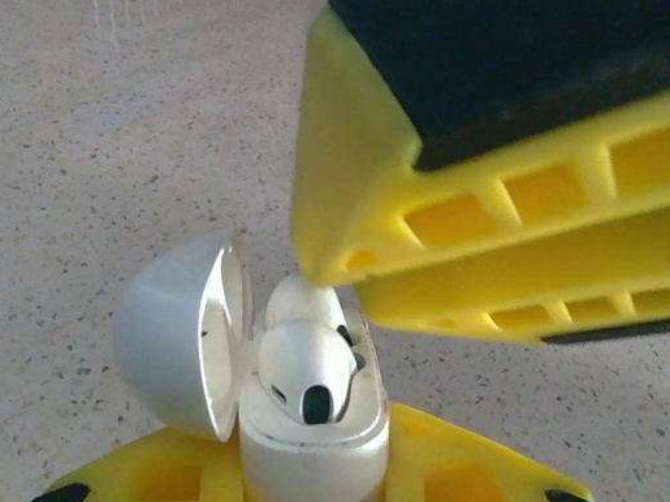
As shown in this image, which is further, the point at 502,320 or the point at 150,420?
the point at 150,420

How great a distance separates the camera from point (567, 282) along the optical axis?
77 millimetres

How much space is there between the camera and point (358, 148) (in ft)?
0.199

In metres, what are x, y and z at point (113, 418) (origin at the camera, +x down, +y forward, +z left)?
(0.060, 0.176, 0.079)

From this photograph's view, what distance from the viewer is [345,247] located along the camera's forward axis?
0.234 ft

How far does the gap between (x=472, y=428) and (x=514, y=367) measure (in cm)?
4.1

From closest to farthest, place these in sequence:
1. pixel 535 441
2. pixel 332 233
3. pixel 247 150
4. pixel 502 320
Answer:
pixel 332 233
pixel 502 320
pixel 535 441
pixel 247 150

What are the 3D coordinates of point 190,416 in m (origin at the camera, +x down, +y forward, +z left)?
(0.021, 0.063, 0.018)

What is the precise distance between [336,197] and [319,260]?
13mm

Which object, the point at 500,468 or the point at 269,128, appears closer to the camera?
the point at 500,468

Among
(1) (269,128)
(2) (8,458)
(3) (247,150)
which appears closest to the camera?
(2) (8,458)

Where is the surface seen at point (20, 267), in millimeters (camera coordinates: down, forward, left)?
(7, 213, 137)

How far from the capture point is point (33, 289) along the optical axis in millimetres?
207

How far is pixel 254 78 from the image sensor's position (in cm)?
37.5

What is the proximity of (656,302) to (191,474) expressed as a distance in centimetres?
7.6

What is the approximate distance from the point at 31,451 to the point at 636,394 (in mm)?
249

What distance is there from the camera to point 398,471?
0.217ft

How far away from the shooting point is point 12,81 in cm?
31.0

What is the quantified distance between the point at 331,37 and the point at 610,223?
0.049 m

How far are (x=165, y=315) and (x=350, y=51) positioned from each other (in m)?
0.040

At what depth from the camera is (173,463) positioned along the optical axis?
0.222 ft

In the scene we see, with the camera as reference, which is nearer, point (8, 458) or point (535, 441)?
point (8, 458)

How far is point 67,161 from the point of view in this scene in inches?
10.53
